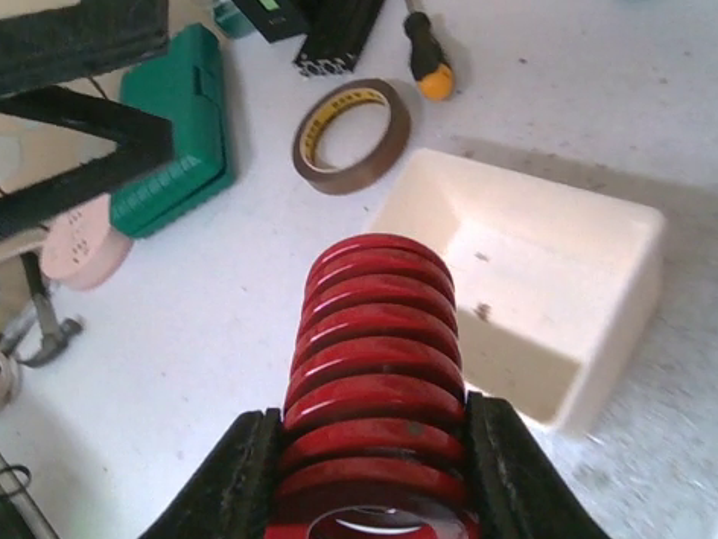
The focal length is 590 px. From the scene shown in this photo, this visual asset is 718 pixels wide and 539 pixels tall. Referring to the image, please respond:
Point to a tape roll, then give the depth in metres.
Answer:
[353,136], 0.475 metres

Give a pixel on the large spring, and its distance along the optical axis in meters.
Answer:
(376, 392), 0.085 meters

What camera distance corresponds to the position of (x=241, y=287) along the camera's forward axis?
464mm

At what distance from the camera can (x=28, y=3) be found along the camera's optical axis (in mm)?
565

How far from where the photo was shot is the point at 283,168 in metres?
0.50

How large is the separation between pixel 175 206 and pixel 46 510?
0.26 metres

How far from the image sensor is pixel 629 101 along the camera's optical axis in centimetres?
36.6

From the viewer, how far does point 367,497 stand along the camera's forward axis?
0.08 metres

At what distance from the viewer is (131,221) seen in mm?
532

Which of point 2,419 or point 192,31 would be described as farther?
point 192,31

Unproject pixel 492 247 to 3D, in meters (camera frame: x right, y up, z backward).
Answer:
(0.083, 0.014, -0.368)

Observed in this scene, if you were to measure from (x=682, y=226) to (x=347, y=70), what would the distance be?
311 mm

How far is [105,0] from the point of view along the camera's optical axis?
10.1 centimetres

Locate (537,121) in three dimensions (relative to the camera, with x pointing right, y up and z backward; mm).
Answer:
(121, 100, -394)

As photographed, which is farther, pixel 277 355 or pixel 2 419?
pixel 2 419

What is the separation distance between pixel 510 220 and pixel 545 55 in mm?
141

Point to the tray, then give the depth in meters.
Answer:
(528, 277), 0.347 meters

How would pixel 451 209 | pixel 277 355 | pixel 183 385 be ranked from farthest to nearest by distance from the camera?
pixel 183 385
pixel 277 355
pixel 451 209

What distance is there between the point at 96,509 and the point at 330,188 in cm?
29.4

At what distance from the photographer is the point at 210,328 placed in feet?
1.52
